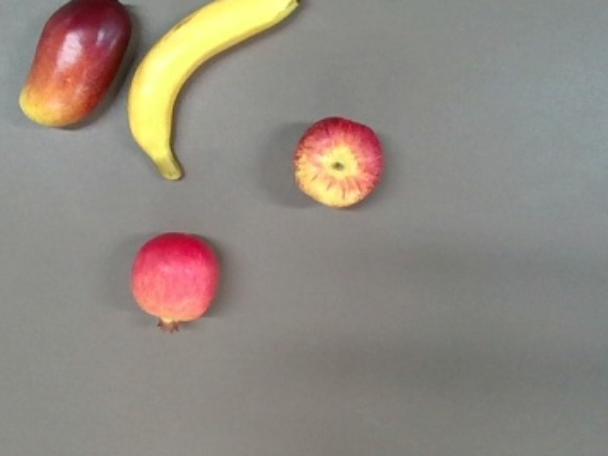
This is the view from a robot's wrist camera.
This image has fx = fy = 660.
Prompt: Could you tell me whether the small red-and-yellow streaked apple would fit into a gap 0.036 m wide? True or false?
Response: False.

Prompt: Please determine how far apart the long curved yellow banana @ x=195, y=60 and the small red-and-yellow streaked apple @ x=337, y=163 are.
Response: About 0.147 m.

